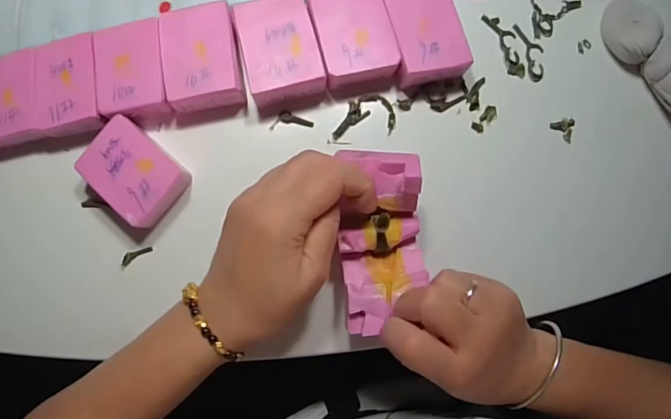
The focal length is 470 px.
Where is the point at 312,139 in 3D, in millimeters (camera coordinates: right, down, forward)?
(-16, -50, 339)

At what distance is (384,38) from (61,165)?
268mm

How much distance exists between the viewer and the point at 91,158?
29.8cm

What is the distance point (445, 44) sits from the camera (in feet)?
1.02

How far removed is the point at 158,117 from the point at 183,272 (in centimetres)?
11.8

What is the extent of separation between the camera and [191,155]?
1.096 feet

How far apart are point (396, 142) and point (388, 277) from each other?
9.9 cm

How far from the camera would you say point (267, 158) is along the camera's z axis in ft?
1.10

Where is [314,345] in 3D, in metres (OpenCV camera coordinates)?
(-0.012, 0.098, 0.332)

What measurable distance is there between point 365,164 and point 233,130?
0.11 m

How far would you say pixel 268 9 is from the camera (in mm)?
310

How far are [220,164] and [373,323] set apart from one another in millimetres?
156

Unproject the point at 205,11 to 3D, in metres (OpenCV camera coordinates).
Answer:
(-0.090, -0.142, 0.306)

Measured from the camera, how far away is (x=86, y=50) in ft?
0.99

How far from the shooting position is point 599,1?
356 millimetres

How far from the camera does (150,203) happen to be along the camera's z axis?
0.30 m

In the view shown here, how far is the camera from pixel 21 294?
318mm
